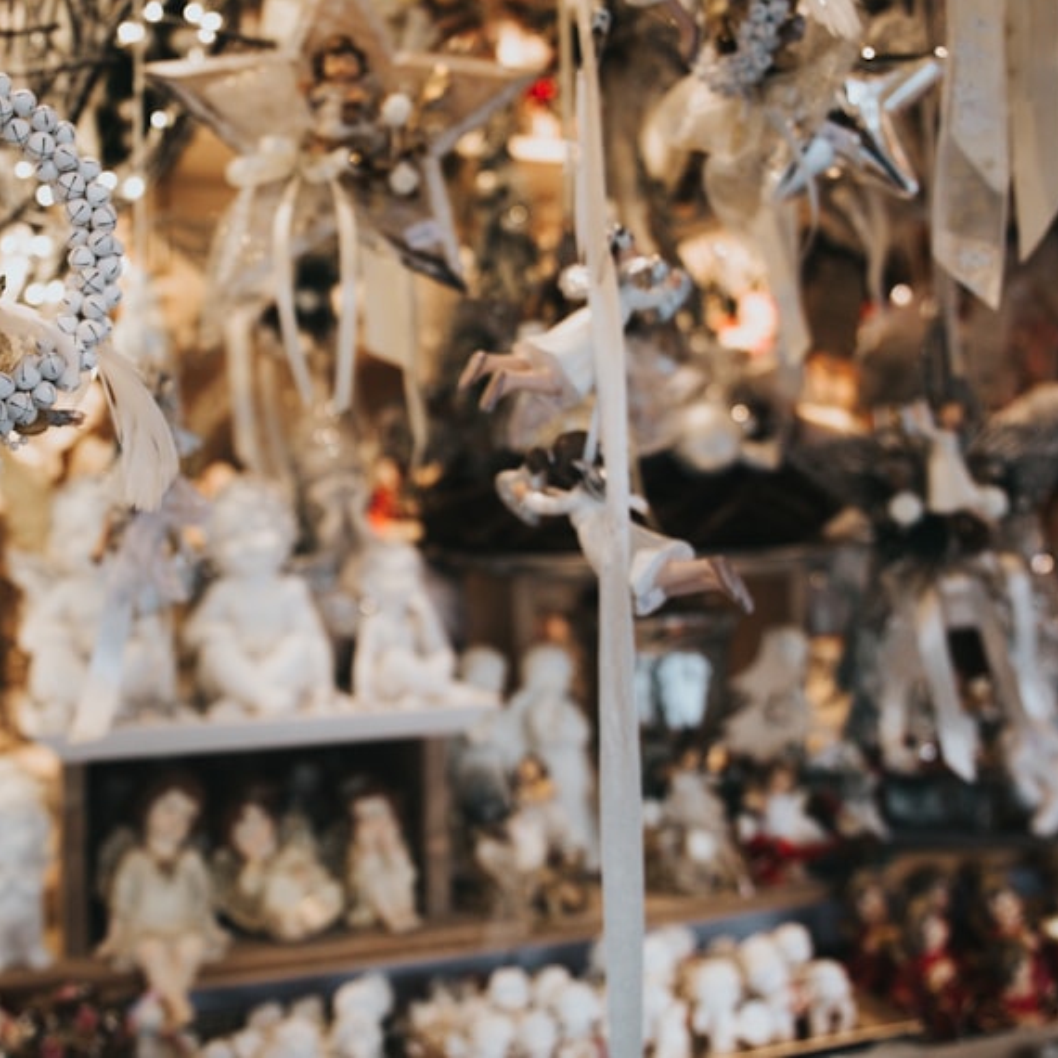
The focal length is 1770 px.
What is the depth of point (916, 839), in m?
1.16
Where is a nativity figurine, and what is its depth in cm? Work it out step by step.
Position in the image: (166, 903)
Endpoints: (166, 778), (166, 1019)
Span in the image = 1019 - 778 = 241 px
Real span: about 13.9 cm
Depth = focal length * real span / span in the image = 1770 * 13.9 / 241 = 102.1 cm
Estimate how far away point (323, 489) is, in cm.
114.5
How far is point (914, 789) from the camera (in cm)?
118.2
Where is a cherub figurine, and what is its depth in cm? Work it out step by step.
Position in the image: (587, 516)
Endpoints: (520, 466), (750, 609)
Span in the image = sqrt((750 - 520)^2 + (609 - 466)^2) = 271 px
Real span: about 12.1 cm
Depth = focal length * real span / span in the image = 1770 * 12.1 / 271 = 79.0 cm
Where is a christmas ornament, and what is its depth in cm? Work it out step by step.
Position in the image: (865, 130)
Endpoints: (782, 197), (934, 58)
Span in the image = sqrt((934 - 782)^2 + (197 - 58)^2) = 206 px
Real span: about 9.6 cm
Depth = focal length * real span / span in the image = 1770 * 9.6 / 206 = 82.5 cm
